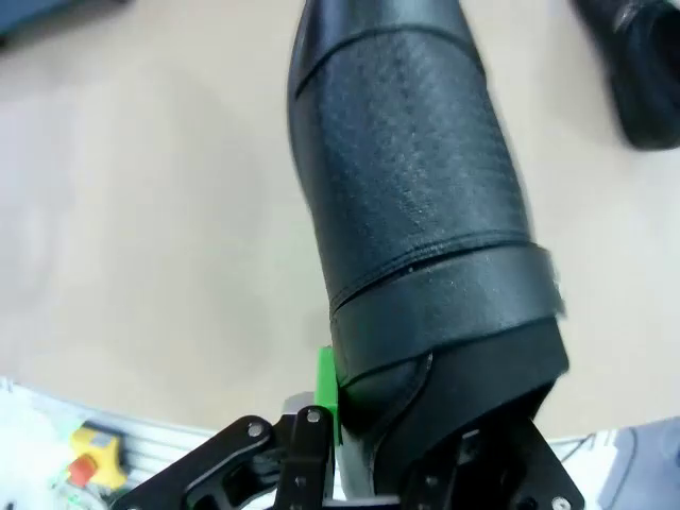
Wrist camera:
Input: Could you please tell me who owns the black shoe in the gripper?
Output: I'm sorry, but the photo can't show who owns it.
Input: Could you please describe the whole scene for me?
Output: A black gripper with a bright green piece is holding a black shoe above a pale beige surface. Another dark item is partly visible at the upper right, and a yellow and red object sits beyond the surface at the lower left.
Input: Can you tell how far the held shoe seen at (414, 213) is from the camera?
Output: Its depth is about 9.7 centimetres.
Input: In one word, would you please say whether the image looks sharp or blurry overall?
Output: Blurry
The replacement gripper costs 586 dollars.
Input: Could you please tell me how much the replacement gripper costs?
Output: 586 dollars
